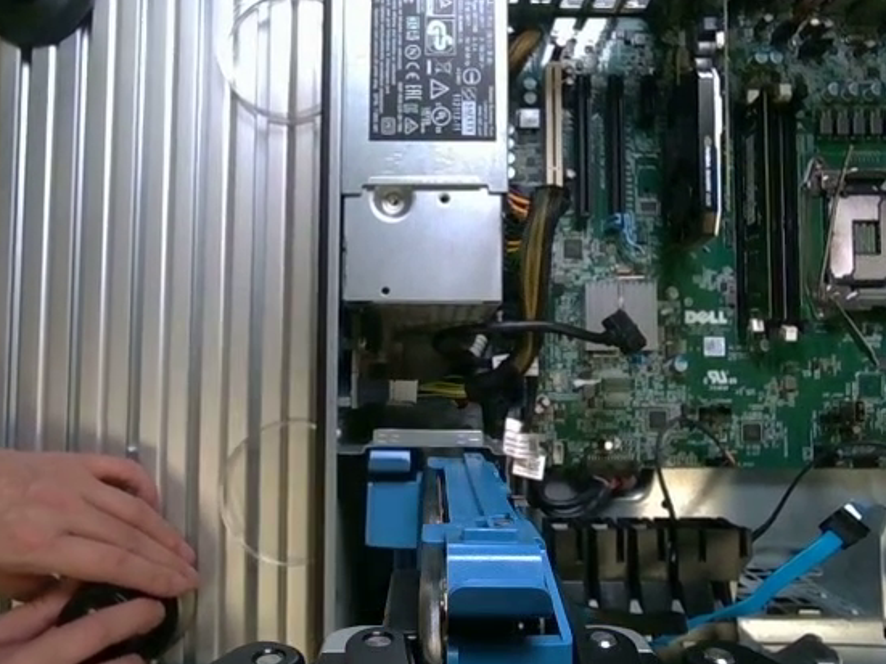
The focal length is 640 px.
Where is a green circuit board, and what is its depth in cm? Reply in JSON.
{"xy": [859, 375], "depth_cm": 39.2}
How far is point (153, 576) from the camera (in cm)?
36.7
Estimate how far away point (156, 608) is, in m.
0.38
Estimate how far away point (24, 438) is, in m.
0.42
